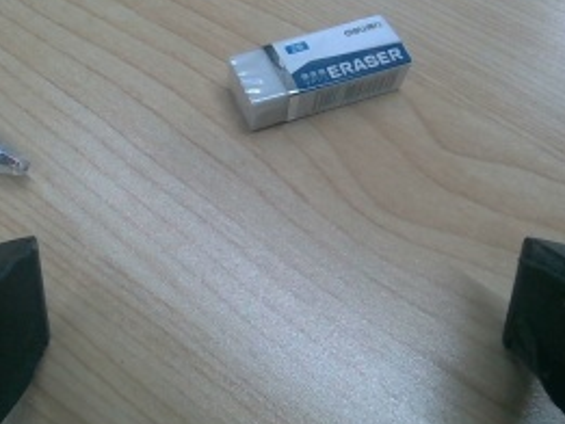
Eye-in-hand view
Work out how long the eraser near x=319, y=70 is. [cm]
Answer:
Looks like 4.4 cm.
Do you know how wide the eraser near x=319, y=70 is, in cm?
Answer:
1.9 cm
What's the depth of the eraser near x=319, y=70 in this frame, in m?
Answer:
Maybe 0.115 m.
